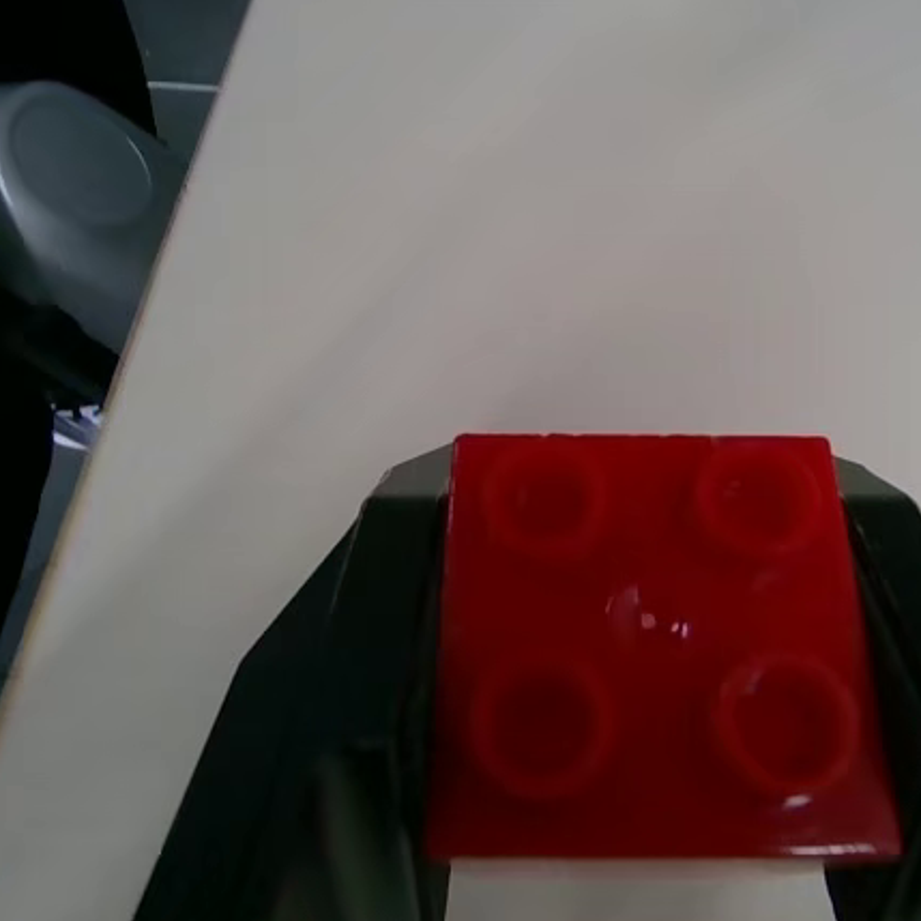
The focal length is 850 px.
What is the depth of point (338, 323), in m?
0.168
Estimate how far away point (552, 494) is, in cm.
6.9
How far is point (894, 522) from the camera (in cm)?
7.4
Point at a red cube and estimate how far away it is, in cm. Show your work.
Position in the image: (662, 645)
Opposite edges: (439, 647), (866, 647)
Size in pixels = 866 − 439 = 427 px
Physical size ≈ 3.3 cm
Distance from the camera = focal length × physical size ÷ size in pixels = 850 × 3.3 ÷ 427 = 6.6 cm
